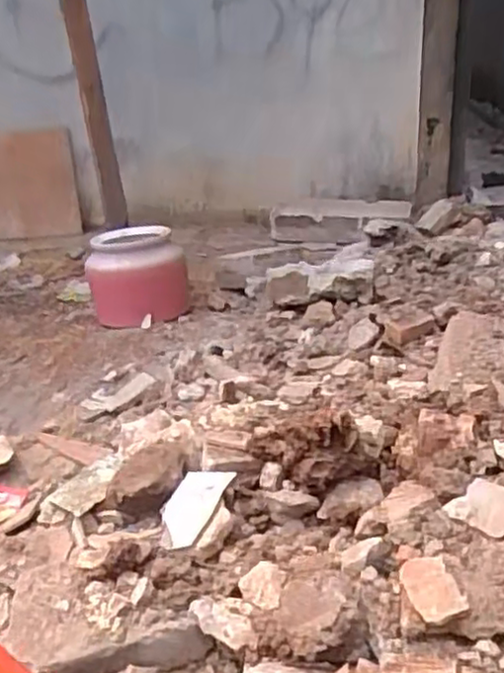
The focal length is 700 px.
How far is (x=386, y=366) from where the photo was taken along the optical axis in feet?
4.493

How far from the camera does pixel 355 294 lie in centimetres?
164.0

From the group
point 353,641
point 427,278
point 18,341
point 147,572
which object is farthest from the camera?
point 18,341

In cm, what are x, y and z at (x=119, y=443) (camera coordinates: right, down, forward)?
(-26.7, 21.6, 140.1)

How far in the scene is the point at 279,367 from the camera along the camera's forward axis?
1522 mm

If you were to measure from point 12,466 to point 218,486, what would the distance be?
1.744ft

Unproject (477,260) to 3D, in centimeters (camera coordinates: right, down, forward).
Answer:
(56.6, -18.9, 174.4)

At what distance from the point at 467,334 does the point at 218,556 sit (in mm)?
635

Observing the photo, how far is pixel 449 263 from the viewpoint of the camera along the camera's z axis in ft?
5.800

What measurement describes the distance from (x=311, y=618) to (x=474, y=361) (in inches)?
24.80

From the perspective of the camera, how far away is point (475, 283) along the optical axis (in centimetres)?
161.0

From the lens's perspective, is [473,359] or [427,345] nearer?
[473,359]

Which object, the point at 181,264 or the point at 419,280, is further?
the point at 181,264

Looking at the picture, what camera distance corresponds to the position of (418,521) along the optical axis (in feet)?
2.990

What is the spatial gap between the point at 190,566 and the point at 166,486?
0.601 ft

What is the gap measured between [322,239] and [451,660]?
2050mm

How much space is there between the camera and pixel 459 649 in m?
0.758

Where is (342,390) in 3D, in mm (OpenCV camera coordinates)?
(170, 103, 1300)

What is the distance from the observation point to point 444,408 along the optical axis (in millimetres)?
1045

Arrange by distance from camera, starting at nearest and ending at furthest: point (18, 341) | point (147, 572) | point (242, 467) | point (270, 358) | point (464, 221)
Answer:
1. point (147, 572)
2. point (242, 467)
3. point (270, 358)
4. point (18, 341)
5. point (464, 221)

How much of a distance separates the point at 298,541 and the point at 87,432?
63.5 centimetres

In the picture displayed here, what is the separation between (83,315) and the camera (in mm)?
2207

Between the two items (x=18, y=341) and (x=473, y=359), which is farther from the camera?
(x=18, y=341)
